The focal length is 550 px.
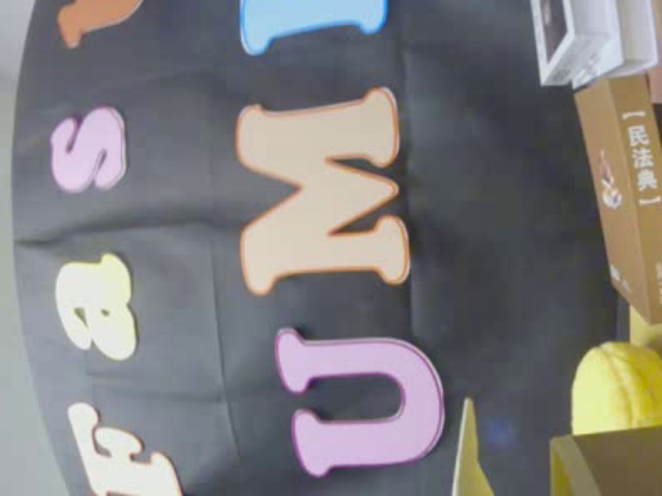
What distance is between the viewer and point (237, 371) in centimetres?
100.7

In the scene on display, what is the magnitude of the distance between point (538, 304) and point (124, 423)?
899 mm

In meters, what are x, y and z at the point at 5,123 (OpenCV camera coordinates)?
(-0.846, -0.385, 1.192)

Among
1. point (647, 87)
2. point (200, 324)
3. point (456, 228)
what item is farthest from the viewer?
point (200, 324)

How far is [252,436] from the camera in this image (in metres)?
1.00

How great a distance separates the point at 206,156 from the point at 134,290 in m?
0.33

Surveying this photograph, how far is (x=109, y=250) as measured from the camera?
1083 millimetres

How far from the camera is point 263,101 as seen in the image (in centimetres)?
98.2

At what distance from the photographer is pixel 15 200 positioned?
1169mm

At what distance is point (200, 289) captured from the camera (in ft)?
3.36

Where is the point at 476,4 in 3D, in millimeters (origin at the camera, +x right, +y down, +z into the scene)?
(227, -504, 863)

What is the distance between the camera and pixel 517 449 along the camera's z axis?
0.87 metres

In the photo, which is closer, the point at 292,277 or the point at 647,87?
the point at 647,87

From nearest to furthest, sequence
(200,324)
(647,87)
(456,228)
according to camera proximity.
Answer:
(647,87), (456,228), (200,324)

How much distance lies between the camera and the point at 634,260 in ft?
1.65

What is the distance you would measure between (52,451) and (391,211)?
3.491 ft

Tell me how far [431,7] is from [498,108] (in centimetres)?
25.2

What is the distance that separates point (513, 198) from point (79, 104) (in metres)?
0.95

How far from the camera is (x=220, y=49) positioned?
3.311 feet

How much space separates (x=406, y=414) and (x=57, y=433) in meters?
0.87

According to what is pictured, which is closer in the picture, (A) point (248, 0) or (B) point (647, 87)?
(B) point (647, 87)

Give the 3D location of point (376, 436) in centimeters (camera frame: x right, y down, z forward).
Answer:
(7.2, 38.9, 93.8)
